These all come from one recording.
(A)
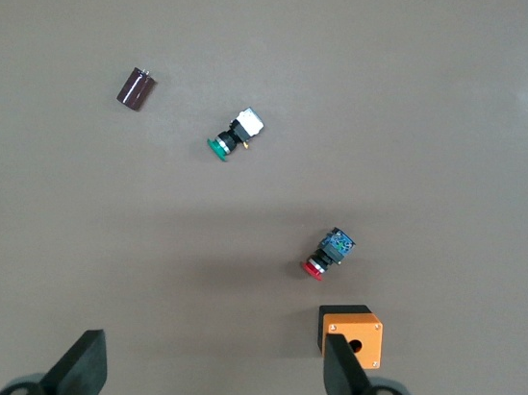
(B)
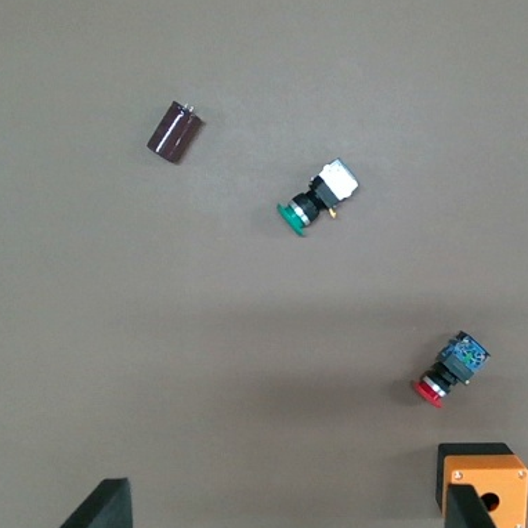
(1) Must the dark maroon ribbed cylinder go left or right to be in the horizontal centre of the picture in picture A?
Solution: right
